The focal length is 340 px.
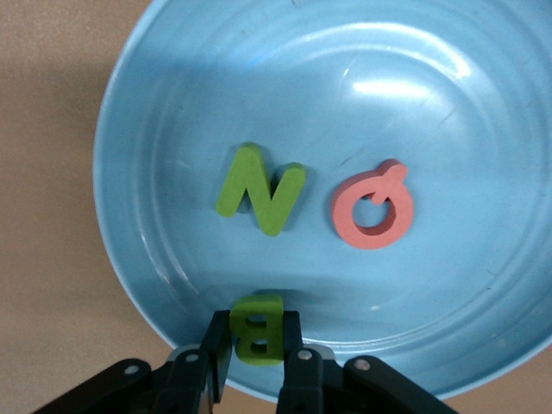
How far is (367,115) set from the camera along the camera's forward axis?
129mm

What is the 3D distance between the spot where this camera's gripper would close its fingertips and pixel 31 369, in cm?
13.9

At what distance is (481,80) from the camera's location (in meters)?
0.121

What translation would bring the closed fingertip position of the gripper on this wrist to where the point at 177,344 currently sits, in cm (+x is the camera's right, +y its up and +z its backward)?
(-3.4, -0.1, 1.5)

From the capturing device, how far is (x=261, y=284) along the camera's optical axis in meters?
0.156

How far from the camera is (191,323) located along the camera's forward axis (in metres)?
0.155

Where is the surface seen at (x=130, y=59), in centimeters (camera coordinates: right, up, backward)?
(-4.7, 4.7, -10.5)

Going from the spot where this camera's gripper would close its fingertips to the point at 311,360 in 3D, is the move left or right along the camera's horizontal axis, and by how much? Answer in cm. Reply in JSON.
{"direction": "right", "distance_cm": 2.2}

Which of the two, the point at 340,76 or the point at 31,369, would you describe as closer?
the point at 340,76

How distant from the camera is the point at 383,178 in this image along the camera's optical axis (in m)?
0.131

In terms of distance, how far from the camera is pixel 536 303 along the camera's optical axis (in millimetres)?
140

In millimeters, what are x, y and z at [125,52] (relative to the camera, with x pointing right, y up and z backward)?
(-47, 49, -103)

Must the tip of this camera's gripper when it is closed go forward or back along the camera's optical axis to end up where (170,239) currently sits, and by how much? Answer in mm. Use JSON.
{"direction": "back", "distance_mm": 18}

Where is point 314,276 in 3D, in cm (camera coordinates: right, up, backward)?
(1.7, -3.2, -15.5)

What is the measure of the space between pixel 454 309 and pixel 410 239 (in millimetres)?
41

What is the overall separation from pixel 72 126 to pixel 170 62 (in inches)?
2.27

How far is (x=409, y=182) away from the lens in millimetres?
138

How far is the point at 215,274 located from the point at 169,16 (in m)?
0.104

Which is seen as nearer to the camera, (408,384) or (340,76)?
(408,384)

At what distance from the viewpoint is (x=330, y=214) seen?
5.59 inches

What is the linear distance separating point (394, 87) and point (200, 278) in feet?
0.377

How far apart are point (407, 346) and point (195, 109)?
0.144m

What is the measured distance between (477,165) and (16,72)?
0.617ft

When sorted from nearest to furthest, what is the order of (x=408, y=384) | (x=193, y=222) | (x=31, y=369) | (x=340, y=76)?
(x=408, y=384) < (x=340, y=76) < (x=193, y=222) < (x=31, y=369)

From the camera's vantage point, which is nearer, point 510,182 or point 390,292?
point 510,182

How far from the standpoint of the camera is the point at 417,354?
0.520ft

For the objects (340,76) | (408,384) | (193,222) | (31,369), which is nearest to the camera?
(408,384)
